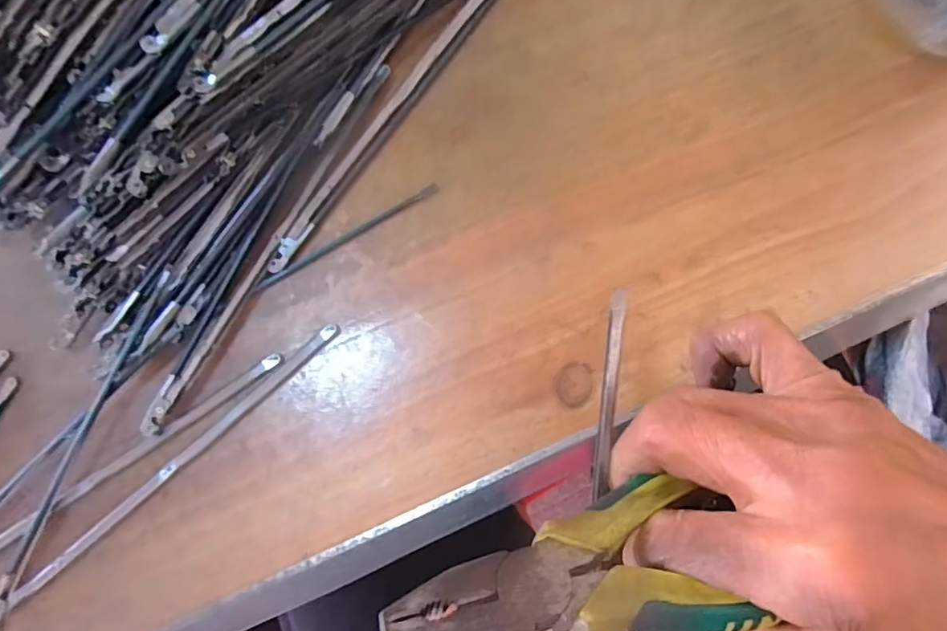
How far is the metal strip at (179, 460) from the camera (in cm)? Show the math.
Edges: (5, 613), (336, 326)
Physical span ≈ 19.0 cm
Apparent span = √((336 - 5)² + (613 - 326)²) = 438 px
Focal length ≈ 560 px
Distance = focal length · physical span / apparent span = 560 · 19.0 / 438 = 24.3 cm
